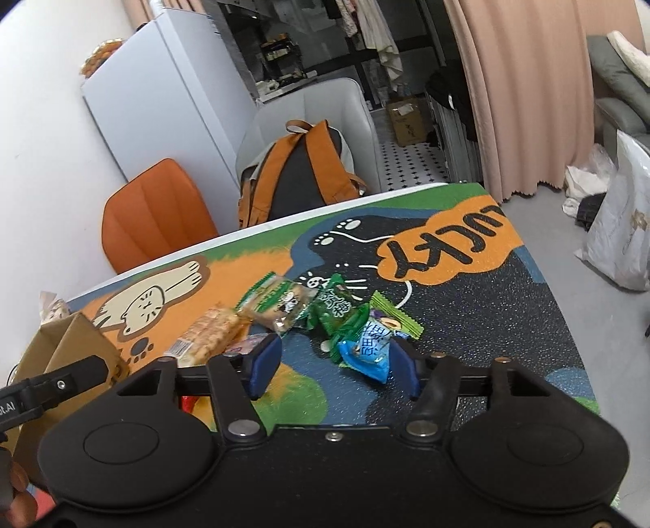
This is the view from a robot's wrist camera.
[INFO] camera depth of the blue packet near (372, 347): 19cm
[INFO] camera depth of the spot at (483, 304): 21cm
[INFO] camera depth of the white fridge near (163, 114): 89cm
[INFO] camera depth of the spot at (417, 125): 241cm
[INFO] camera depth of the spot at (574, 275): 95cm
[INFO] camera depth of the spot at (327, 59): 251cm
